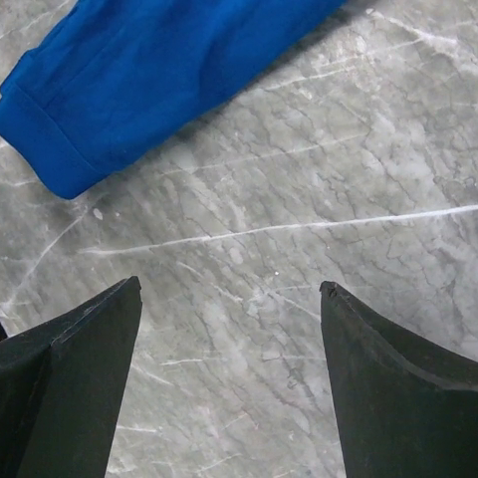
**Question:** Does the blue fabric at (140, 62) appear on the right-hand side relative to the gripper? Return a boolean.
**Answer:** False

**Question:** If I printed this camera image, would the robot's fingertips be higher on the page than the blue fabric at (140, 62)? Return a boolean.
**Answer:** False.

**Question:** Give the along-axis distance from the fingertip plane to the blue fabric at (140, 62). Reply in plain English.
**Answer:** Along the tool axis, the blue fabric at (140, 62) sits beyond the tool tip by 13.2 centimetres.

